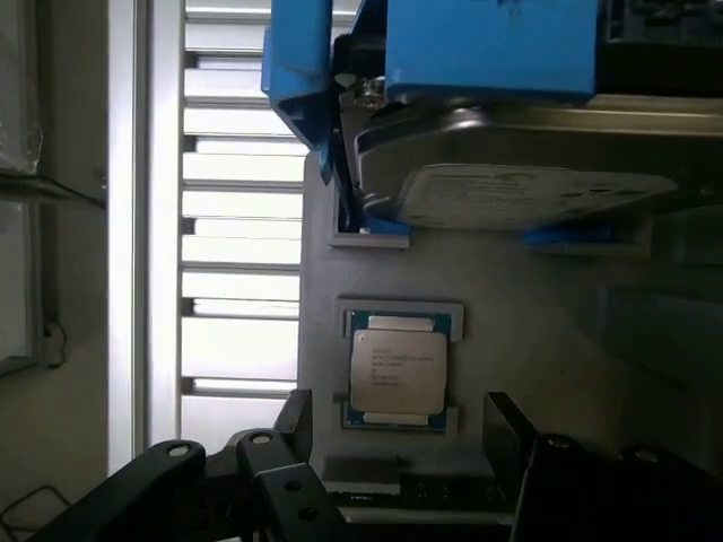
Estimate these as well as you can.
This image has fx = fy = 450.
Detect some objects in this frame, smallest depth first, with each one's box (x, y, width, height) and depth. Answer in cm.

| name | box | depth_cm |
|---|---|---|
| metal hard drive | [341, 93, 382, 137] | 8.6 |
| computer CPU chip | [350, 330, 97, 86] | 19.8 |

